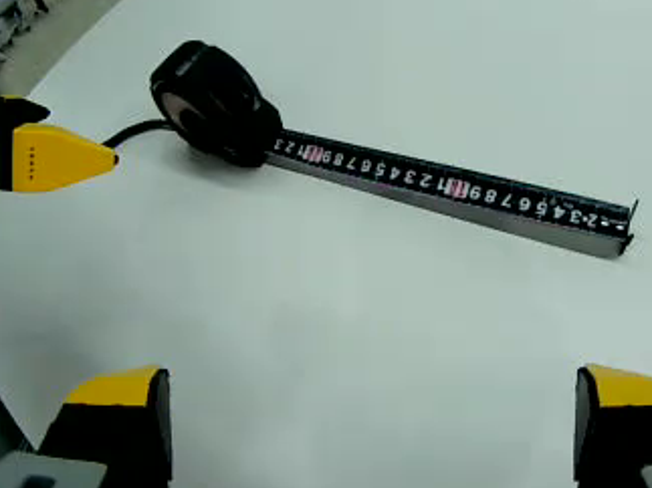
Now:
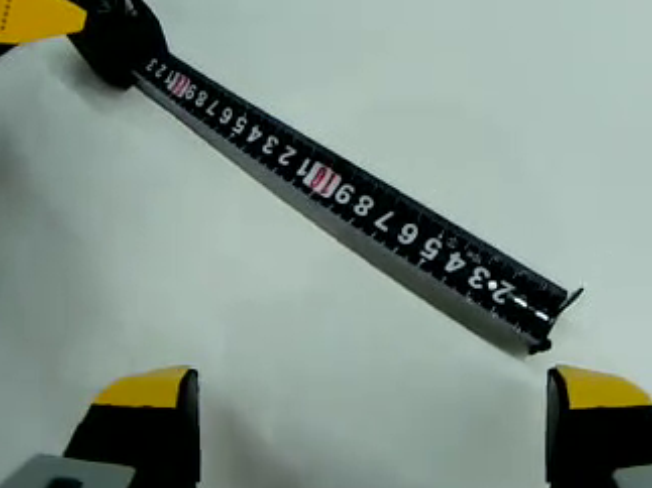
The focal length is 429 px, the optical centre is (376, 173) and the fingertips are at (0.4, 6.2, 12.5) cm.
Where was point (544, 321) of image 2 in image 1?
[623, 229]
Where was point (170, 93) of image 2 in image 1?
[307, 161]
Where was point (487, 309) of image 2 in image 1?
[585, 230]
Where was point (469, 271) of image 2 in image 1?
[569, 214]
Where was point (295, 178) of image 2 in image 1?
[438, 192]
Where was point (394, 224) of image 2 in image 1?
[513, 200]
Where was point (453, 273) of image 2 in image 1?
[557, 217]
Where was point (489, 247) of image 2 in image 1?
[575, 196]
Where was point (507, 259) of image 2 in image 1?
[589, 200]
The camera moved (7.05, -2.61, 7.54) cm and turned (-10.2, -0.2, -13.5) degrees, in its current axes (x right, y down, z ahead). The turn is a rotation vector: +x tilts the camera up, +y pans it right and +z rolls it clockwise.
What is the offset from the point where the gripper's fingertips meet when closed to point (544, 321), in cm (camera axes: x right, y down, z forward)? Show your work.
Match in image 1: (623, 229)
Lens distortion: large, but it has little effect on this depth
Corrected for the turn = (623, 229) rotated by (10.2, 0.2, 13.5) degrees = (610, 208)
Parallax in y = 208 − 321 = -113 px
Pixels from centre = 208 − 173 = 35 px
Depth = (focal length × move down − pixels from centre × move ahead) / parallax = (429 × (-2.61) − 35 × 7.54) / (-113) = (-1119.69 − 263.9) / (-113) = -1383.59 / (-113) = 12.2 cm
Right of the camera ≈ 5.3 cm
Down from the camera ≈ 4.7 cm
From the fingertips = (right, down, depth) − fingertips = (5.3, 4.7, 12.2) − (0.4, 6.2, 12.5) = (4.9, -1.5, -0.3) cm
Would closing now pinch that exact spot? maybe
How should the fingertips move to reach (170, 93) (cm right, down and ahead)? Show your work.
Match in image 1: (307, 161)
Lens distortion: too large to triangulate
Depth by eye ≈ 20.1 cm
Right of the camera ≈ -10.7 cm
Down from the camera ≈ -4.1 cm
From the fingertips = (right, down, depth) − fingertips = (-10.7, -4.1, 20.1) − (0.4, 6.2, 12.5) = (-11.1, -10.3, 7.6) cm
Would closing now pinch that exact spot? no
